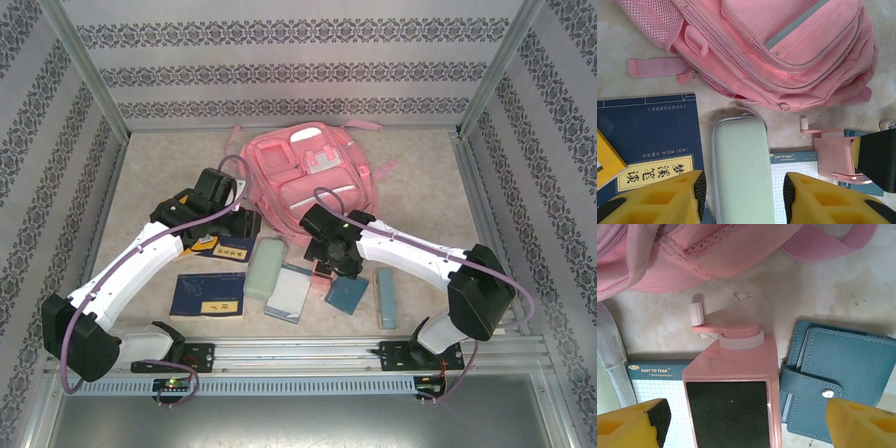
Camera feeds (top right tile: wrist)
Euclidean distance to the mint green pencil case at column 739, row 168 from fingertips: 14.3 centimetres
